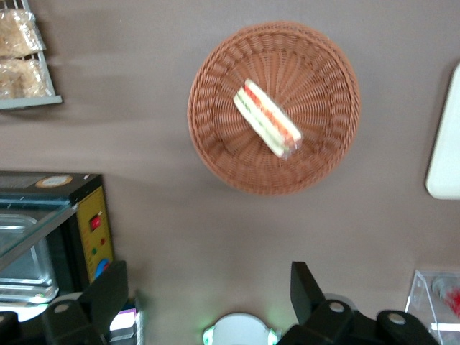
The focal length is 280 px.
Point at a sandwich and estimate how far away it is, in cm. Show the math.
Pixel: (267, 119)
Edge pixels: (253, 129), (279, 108)
Apparent size = √((279 − 253)² + (129 − 108)²) = 33 px
Physical size ≈ 5.3 cm
Depth = focal length × physical size ÷ apparent size = 280 × 5.3 ÷ 33 = 45.0 cm
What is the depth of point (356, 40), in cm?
48.2
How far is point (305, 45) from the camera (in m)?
0.450
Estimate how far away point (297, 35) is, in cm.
43.2
